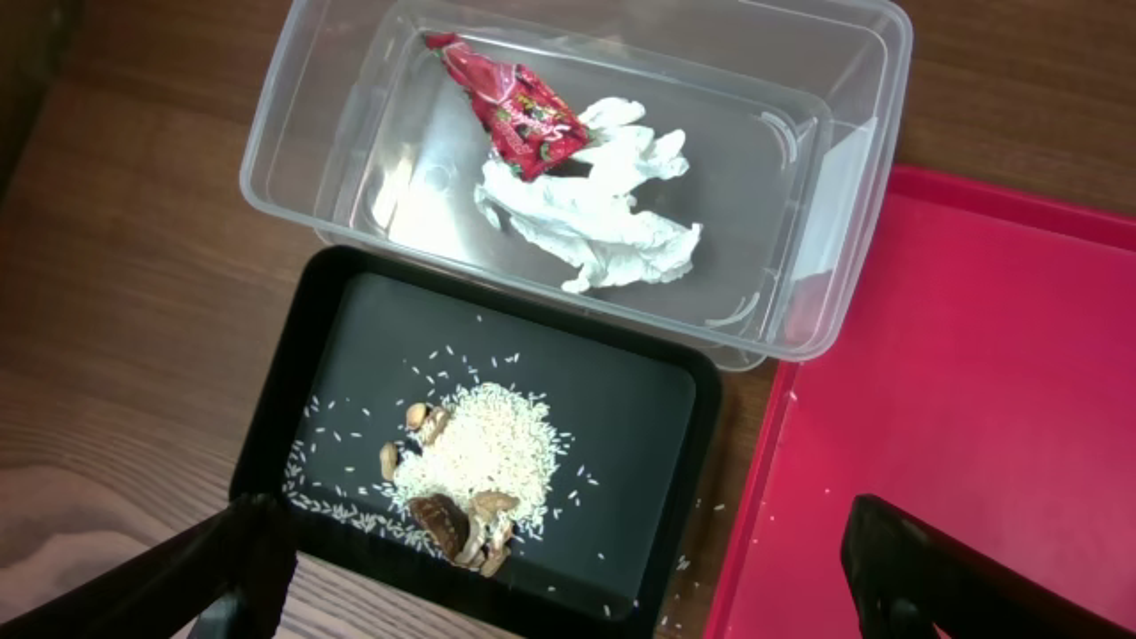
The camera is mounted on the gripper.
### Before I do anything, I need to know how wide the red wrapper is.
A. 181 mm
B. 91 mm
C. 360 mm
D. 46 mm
D.

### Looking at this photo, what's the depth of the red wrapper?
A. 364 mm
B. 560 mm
A.

